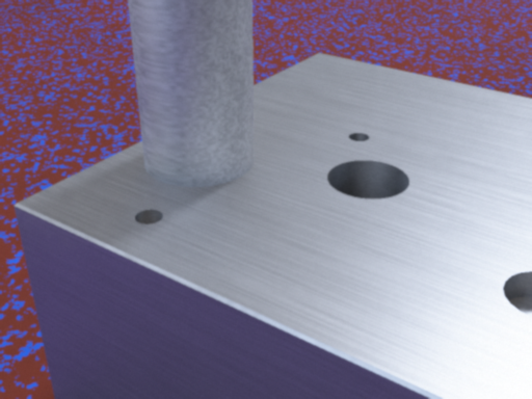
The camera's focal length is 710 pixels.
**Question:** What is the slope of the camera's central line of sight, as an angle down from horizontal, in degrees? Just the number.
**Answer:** 30

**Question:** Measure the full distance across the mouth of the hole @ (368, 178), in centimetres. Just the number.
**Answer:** 1.6

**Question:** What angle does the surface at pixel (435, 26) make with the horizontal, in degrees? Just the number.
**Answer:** 0

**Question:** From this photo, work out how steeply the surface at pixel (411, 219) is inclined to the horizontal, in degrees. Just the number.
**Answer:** 0

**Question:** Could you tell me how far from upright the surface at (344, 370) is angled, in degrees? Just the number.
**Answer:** 0

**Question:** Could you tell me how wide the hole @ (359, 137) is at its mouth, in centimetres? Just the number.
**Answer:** 0.5

